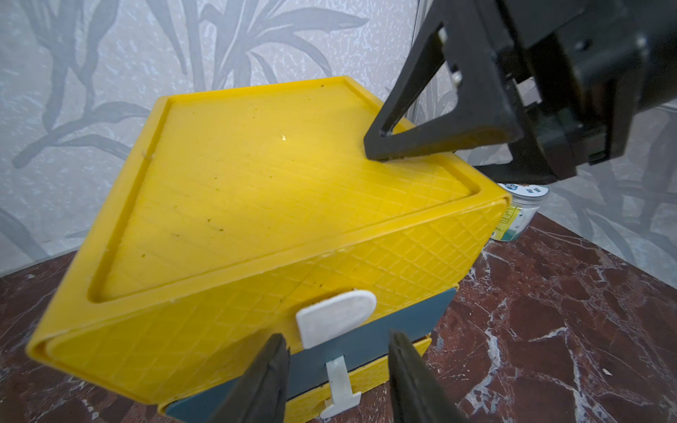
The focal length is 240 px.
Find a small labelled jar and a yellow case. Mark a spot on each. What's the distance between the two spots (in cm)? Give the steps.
Small labelled jar: pixel (530, 196), depth ≈ 33.7 cm
Yellow case: pixel (252, 219), depth ≈ 10.9 cm
Gap in the image plane ≈ 31.5 cm
Depth gap = 33.7 − 10.9 = 22.8 cm
Distance = √(gap in the image plane² + depth gap²) = √(31.5² + 22.8²) = 38.9 cm
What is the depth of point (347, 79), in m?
0.24
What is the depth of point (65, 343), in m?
0.07
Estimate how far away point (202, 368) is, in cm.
10.8
